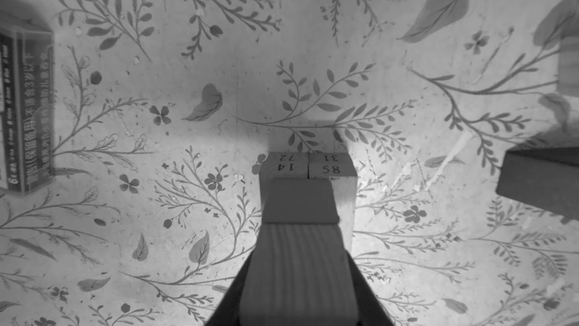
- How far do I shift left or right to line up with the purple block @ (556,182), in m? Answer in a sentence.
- To line the gripper up with the purple block @ (556,182), it needs to move 0.142 m to the right.
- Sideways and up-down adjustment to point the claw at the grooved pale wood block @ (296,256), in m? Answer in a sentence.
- Aiming the tool tip at the grooved pale wood block @ (296,256) without moving forward requires 0.000 m to the left and 0.027 m up.
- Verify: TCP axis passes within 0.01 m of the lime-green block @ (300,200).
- no
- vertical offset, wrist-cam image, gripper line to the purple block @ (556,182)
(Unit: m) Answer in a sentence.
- In the eye-in-hand camera, the up/down gap between the gripper's aim and the purple block @ (556,182) is 0.012 m up.
